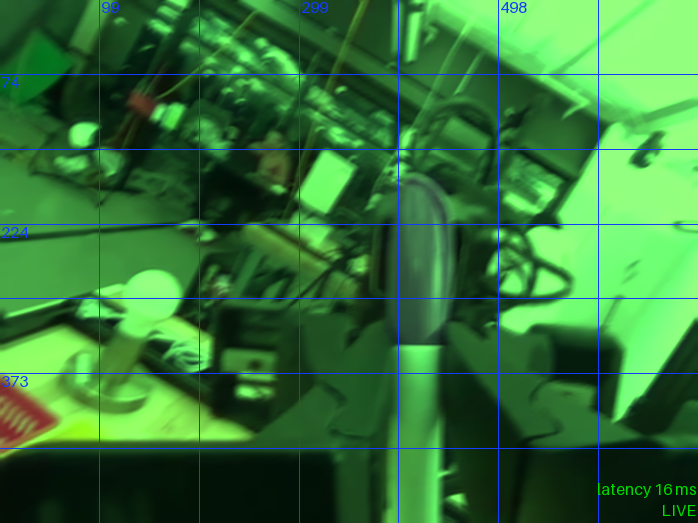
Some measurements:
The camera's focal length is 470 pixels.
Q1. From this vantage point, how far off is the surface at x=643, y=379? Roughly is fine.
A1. ~3.2 m

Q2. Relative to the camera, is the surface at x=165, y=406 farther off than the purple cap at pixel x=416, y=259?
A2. yes

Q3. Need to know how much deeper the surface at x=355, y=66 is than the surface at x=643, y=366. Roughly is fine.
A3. ~1.1 m

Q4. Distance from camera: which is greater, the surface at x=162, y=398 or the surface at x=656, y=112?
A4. the surface at x=656, y=112

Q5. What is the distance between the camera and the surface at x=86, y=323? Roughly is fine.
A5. ~0.6 m

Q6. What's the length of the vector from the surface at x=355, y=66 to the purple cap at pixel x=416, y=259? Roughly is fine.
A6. ~4.7 m

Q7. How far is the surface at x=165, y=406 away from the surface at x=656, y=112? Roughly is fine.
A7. ~4.5 m

